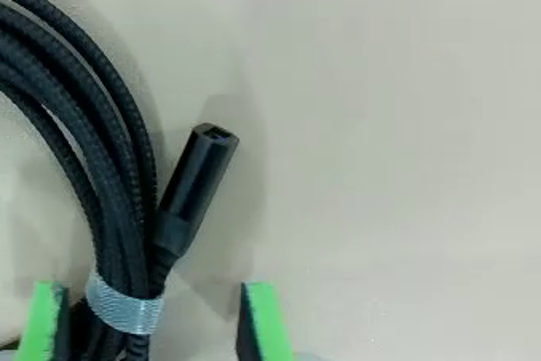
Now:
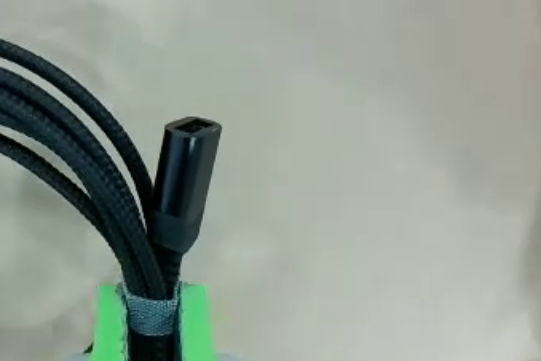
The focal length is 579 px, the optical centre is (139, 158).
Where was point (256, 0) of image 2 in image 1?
out of view
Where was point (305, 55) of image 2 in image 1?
out of view
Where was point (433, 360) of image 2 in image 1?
out of view
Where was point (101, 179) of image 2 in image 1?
moved
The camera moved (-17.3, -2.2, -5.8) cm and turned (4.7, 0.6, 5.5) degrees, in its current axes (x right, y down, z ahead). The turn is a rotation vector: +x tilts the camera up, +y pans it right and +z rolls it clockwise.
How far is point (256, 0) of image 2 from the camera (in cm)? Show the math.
Same point in image 1: out of view, so can't triangulate
Estimated depth: about 17.4 cm
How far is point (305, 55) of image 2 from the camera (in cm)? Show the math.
Same point in image 1: out of view, so can't triangulate
Estimated depth: about 17.8 cm
